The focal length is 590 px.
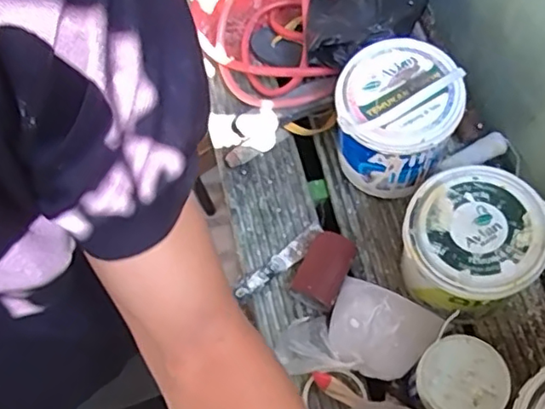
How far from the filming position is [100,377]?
0.537m

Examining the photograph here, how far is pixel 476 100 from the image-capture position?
0.992 m

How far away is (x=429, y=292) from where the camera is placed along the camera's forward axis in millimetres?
831

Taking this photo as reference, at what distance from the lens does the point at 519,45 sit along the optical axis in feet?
2.866

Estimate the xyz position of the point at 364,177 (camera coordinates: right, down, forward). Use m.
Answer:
(0.149, -0.043, 0.955)

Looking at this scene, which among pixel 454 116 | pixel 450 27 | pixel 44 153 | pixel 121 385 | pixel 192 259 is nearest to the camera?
pixel 44 153

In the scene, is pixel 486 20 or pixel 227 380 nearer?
pixel 227 380

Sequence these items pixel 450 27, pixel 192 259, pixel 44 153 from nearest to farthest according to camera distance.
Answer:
pixel 44 153 → pixel 192 259 → pixel 450 27

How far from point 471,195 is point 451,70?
0.613ft

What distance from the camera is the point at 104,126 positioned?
230mm

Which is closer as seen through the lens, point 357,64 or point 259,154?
point 357,64

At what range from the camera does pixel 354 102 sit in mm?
844

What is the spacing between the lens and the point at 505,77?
0.920m

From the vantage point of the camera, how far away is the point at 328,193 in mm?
1034

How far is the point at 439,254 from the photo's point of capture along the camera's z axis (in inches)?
29.92

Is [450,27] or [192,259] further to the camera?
[450,27]

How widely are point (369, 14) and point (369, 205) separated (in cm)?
30.9

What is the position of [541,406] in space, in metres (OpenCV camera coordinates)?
(0.286, 0.215, 0.635)

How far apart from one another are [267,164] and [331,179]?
11.4 cm

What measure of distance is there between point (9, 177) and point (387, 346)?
662 mm

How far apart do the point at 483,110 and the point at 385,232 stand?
259 millimetres

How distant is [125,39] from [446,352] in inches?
25.39

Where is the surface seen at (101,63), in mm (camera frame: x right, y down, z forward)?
(-62, -51, 212)
